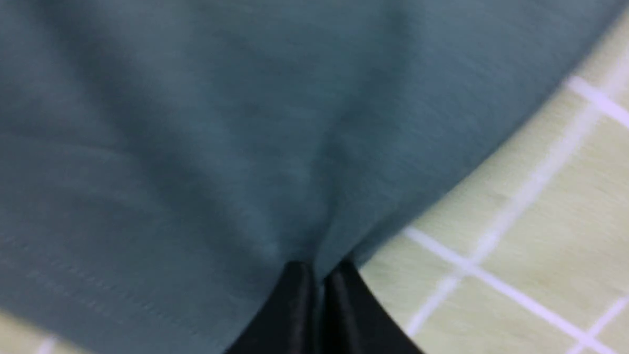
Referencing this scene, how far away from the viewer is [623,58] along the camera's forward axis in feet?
0.327

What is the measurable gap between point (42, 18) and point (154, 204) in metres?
0.046

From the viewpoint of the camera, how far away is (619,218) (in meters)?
0.112

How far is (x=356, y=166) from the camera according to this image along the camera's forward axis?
0.358 ft

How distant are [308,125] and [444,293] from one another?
0.055 metres

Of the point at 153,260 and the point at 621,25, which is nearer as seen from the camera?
the point at 621,25

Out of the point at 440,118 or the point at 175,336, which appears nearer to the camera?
the point at 440,118

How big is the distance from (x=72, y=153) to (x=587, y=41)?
114 millimetres

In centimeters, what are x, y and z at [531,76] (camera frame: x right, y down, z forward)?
(4.5, -2.1, 10.1)

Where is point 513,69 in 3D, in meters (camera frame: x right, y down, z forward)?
(0.042, -0.022, 0.100)

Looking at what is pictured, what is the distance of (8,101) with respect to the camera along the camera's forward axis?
10.5 centimetres

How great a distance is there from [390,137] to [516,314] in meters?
0.058

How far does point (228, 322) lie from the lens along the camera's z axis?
123mm

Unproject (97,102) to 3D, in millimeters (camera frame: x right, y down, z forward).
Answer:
(-48, -17, 106)

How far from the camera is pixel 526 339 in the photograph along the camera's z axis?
12.5 centimetres

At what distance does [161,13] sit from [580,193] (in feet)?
0.332

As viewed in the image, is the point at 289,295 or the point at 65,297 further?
the point at 65,297

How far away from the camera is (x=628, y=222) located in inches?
4.44

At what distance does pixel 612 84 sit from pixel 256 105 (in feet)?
0.250

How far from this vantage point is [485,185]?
0.362 ft

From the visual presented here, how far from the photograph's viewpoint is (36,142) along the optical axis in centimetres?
10.9
